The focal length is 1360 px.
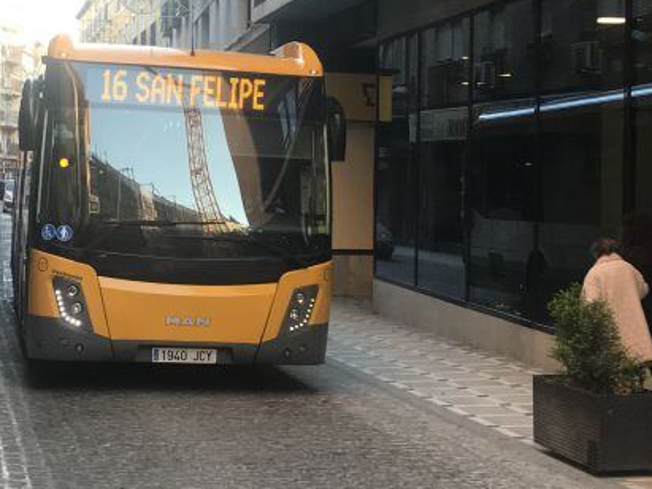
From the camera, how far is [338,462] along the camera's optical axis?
30.4 feet

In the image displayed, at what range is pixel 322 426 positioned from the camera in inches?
429

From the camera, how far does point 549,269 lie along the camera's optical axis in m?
14.8

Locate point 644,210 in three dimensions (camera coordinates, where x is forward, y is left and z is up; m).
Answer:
(12.60, -2.94, 0.32)

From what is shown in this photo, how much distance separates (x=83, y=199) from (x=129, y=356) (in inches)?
57.0

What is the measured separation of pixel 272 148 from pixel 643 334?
4.10 m

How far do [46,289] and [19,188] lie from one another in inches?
189

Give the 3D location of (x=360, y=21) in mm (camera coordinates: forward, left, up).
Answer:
(22061, -564, 3618)

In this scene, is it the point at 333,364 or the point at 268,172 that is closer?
the point at 268,172

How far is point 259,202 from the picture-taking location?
12.4 meters

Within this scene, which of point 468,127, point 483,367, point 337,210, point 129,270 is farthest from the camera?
point 337,210

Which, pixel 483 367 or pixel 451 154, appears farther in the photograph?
pixel 451 154

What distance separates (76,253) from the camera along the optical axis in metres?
11.9

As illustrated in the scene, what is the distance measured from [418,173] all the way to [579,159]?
5980 mm

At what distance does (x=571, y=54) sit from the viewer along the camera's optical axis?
14.3 metres

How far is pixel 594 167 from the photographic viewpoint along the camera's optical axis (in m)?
13.7

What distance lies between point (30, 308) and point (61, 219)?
0.85 meters

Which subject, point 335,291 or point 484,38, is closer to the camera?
point 484,38

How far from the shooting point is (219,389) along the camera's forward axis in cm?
1290

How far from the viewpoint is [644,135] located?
12.6 metres

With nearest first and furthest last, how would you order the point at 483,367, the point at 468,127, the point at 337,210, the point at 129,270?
the point at 129,270
the point at 483,367
the point at 468,127
the point at 337,210

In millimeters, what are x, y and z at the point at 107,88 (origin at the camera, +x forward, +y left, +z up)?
(12211, 1974, 1409)

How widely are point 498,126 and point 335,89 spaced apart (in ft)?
23.8
